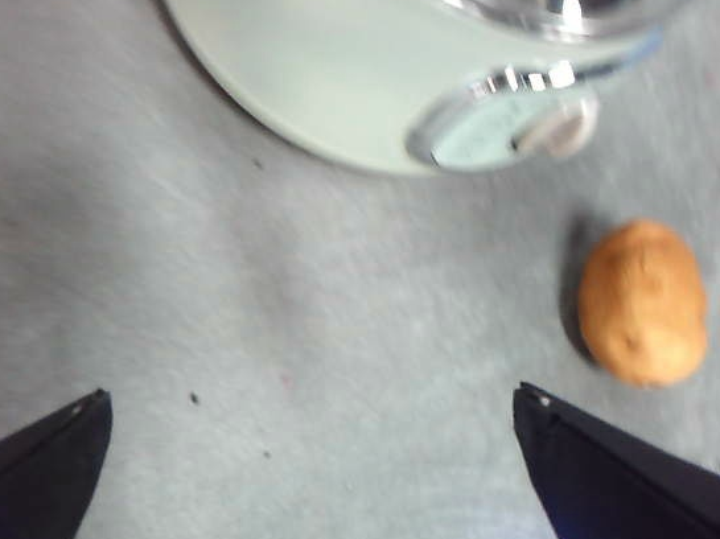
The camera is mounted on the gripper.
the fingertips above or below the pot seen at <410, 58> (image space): below
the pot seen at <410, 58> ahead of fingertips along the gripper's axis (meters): 0.125
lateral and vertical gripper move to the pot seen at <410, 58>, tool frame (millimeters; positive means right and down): (36, -72)
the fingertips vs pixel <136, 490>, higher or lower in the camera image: higher
